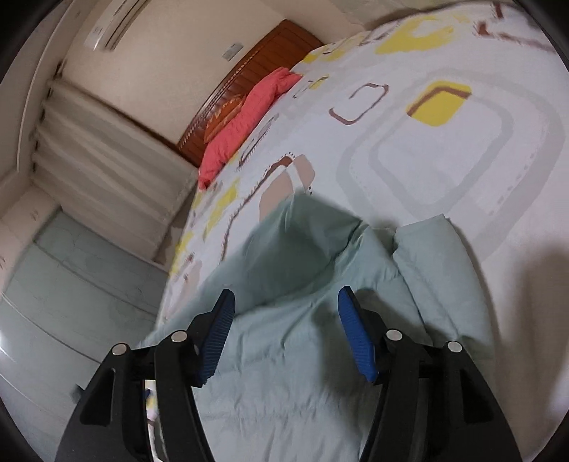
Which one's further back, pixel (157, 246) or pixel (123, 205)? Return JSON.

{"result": "pixel (157, 246)"}

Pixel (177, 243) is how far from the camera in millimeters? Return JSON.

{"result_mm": 2184}

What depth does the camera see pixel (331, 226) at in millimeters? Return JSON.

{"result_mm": 168}

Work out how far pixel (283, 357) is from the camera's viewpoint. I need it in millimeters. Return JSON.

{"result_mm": 169}

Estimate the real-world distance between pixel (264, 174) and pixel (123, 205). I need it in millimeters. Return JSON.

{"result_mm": 1981}

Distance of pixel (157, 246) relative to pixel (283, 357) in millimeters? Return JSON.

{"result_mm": 2390}

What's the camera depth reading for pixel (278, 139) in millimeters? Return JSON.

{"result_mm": 564}

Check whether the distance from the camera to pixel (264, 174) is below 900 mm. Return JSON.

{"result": true}

